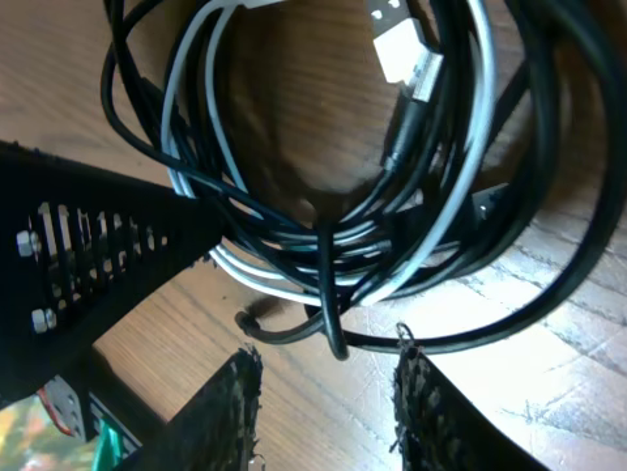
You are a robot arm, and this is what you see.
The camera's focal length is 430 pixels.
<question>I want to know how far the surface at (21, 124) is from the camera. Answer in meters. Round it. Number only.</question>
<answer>0.31</answer>
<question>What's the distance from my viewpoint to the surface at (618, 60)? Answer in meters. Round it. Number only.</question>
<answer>0.09</answer>
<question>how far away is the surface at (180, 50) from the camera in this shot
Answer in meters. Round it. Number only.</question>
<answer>0.16</answer>
